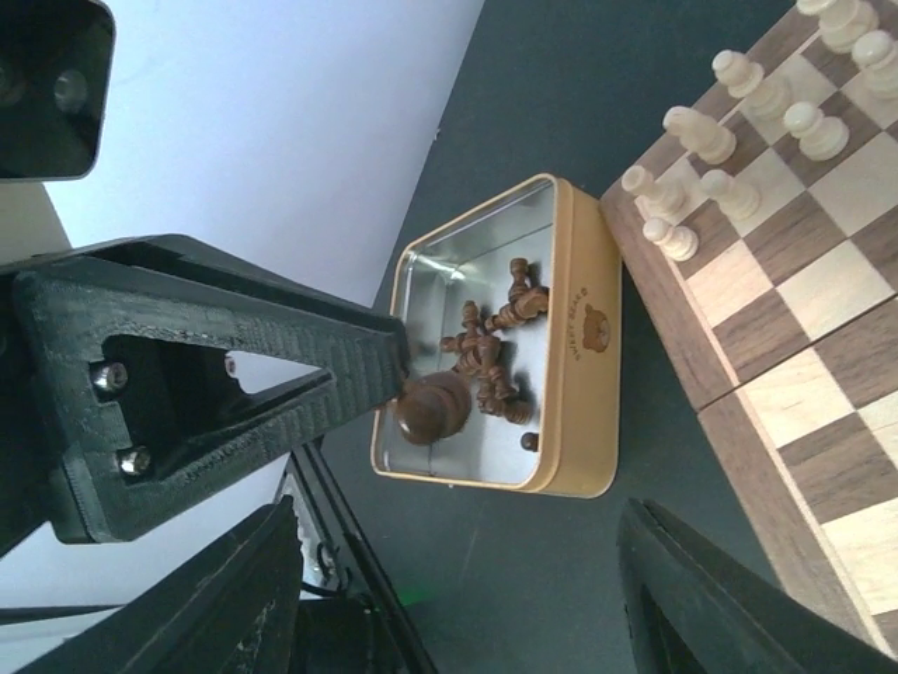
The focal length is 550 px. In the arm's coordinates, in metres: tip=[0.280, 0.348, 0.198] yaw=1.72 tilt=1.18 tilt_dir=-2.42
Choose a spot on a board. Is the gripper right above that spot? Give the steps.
Board: at (778, 322)
Spot straight below the gripper: (852, 560)
Offset right in the picture ≈ -0.002 m
Offset up in the picture ≈ 0.090 m
Picture right, in the arm's axes = (cos(yaw), sin(yaw)) = (cos(1.72), sin(1.72)) = (-0.149, 0.989)
Picture up, in the arm's axes = (-sin(yaw), cos(yaw)) = (-0.989, -0.149)
Move = offset right · picture right + offset up · picture up = -0.002 · (-0.149, 0.989) + 0.090 · (-0.989, -0.149) = (-0.089, -0.015) m
Goal = tip + move = (0.280, 0.348) + (-0.089, -0.015) = (0.191, 0.333) m
Length of the move = √((-0.089)² + (-0.015)²) = 0.090 m
Lined up (within 0.02 m)? 0.090 ≥ 0.02, so no
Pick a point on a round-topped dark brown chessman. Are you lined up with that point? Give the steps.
Round-topped dark brown chessman: at (435, 403)
Spot straight below the gripper: (852, 560)
Offset right in the picture ≈ -0.026 m
Offset up in the picture ≈ 0.032 m
Picture right, in the arm's axes = (cos(yaw), sin(yaw)) = (cos(1.72), sin(1.72)) = (-0.149, 0.989)
Picture up, in the arm's axes = (-sin(yaw), cos(yaw)) = (-0.989, -0.149)
Move = offset right · picture right + offset up · picture up = -0.026 · (-0.149, 0.989) + 0.032 · (-0.989, -0.149) = (-0.028, -0.030) m
Goal = tip + move = (0.280, 0.348) + (-0.028, -0.030) = (0.252, 0.318) m
Length of the move = √((-0.028)² + (-0.030)²) = 0.041 m
Lined up (within 0.02 m)? 0.041 ≥ 0.02, so no
